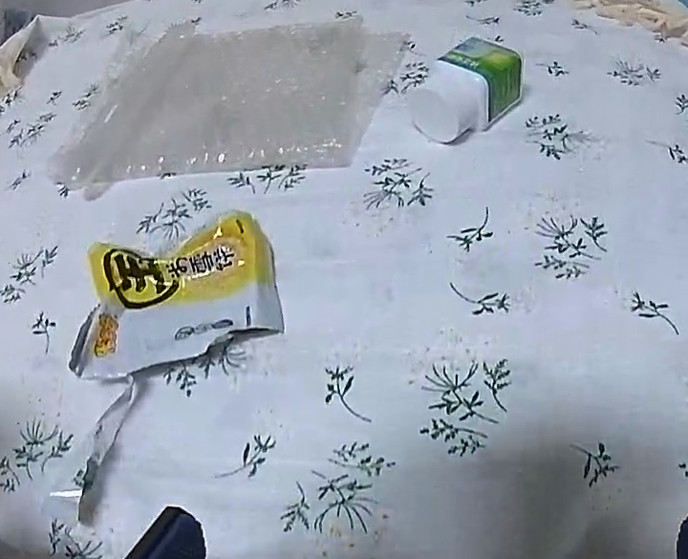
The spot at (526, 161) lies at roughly 0.319 metres from the camera.
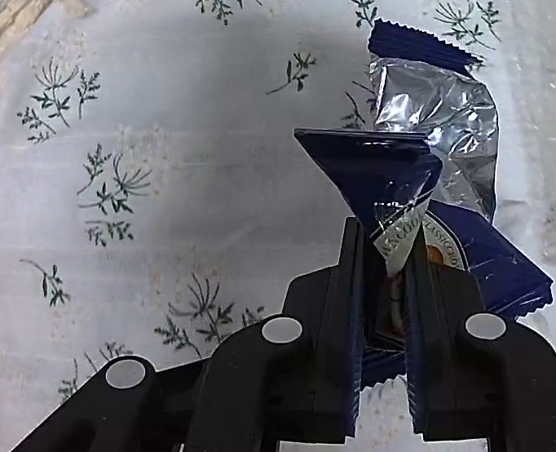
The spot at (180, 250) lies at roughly 0.215 metres from the camera.
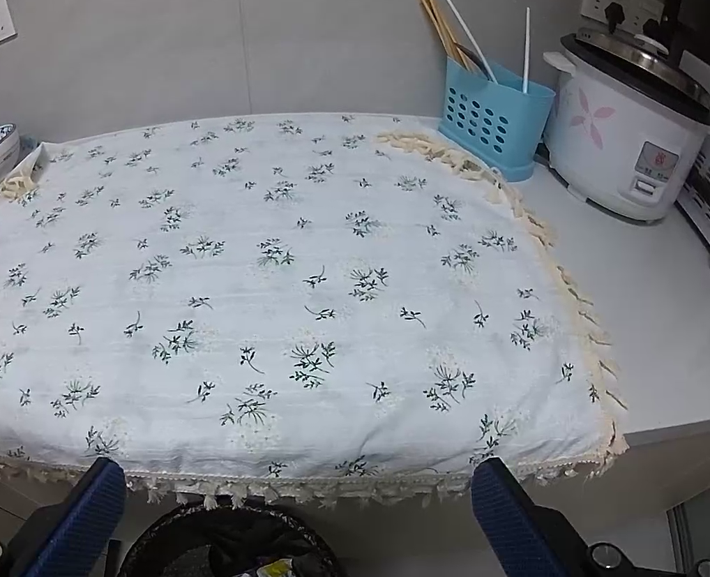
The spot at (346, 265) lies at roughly 0.421 metres from the camera.
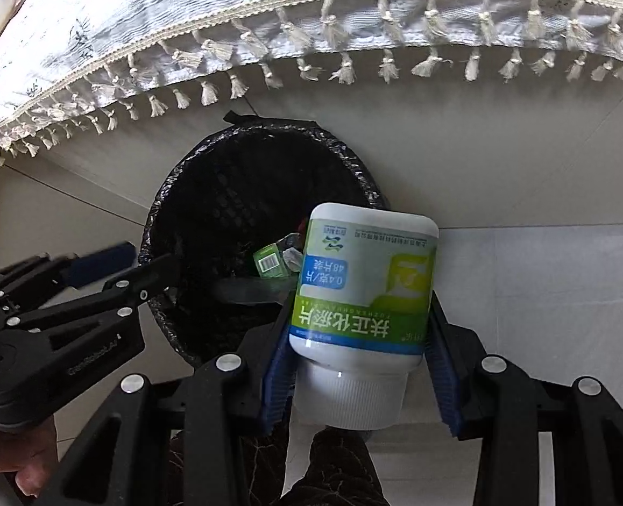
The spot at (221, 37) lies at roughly 0.183 metres from the camera.
